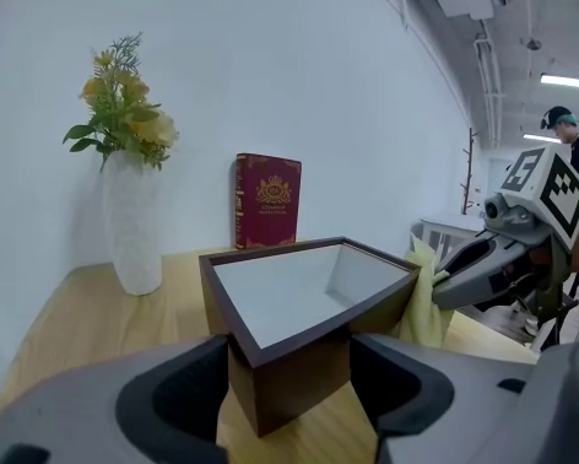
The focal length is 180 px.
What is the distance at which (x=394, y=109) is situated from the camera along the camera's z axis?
0.709 meters

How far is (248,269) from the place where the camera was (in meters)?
0.180

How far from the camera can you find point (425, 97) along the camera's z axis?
2.911 feet

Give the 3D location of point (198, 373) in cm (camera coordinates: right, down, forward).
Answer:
(-4.3, 6.6, 6.7)

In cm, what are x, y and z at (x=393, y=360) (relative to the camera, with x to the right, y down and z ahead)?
(4.7, 5.7, 6.6)

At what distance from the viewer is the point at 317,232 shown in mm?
602

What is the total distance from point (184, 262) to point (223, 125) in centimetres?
31.6

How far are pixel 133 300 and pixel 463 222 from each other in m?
1.636

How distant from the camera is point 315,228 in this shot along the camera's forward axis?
0.595 meters

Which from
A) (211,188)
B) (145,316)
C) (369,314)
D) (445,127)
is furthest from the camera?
(445,127)

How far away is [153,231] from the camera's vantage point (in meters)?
0.233

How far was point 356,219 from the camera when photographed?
694 millimetres

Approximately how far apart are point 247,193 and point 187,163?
0.148 m

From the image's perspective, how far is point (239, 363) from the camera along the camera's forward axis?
0.091 meters

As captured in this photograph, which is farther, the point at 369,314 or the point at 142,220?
the point at 142,220

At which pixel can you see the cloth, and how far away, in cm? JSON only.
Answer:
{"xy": [427, 300], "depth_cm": 14.7}

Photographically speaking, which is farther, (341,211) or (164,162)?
(341,211)

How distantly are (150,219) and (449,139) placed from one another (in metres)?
2.076
